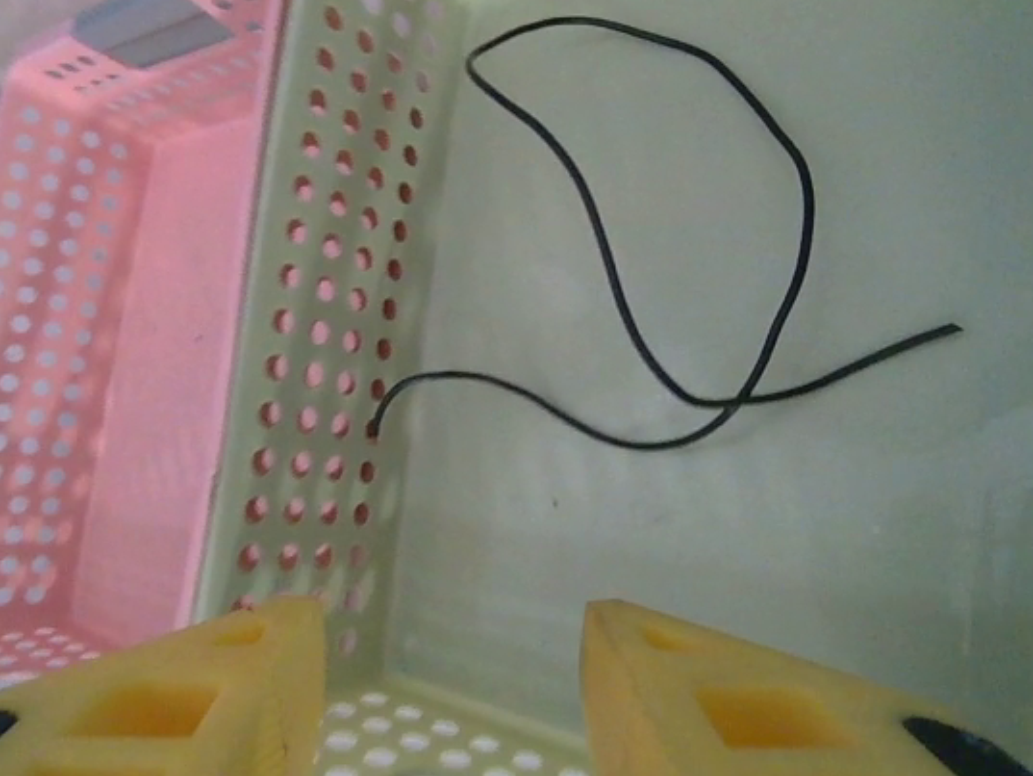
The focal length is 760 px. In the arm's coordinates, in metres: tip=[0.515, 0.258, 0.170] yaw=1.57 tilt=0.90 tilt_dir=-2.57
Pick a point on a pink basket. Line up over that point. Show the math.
Pink basket: pixel (58, 507)
Spot straight below the gripper: (743, 597)
Gap right in the image ≈ -0.334 m
Gap up in the image ≈ 0.034 m
Image right, in the arm's axes = (cos(yaw), sin(yaw)) = (cos(1.57), sin(1.57)) = (0.001, 1.000)
Image up, in the arm's axes = (-sin(yaw), cos(yaw)) = (-1.000, 0.001)
Move = gap right · image right + gap up · image up = -0.334 · (0.001, 1.000) + 0.034 · (-1.000, 0.001) = (-0.034, -0.334) m
New position = tip + move = (0.515, 0.258) + (-0.034, -0.334) = (0.481, -0.076) m
Length of the move = √((-0.034)² + (-0.334)²) = 0.336 m
Lined up to begin with (within 0.02 m)? 0.336 ≥ 0.02, so no
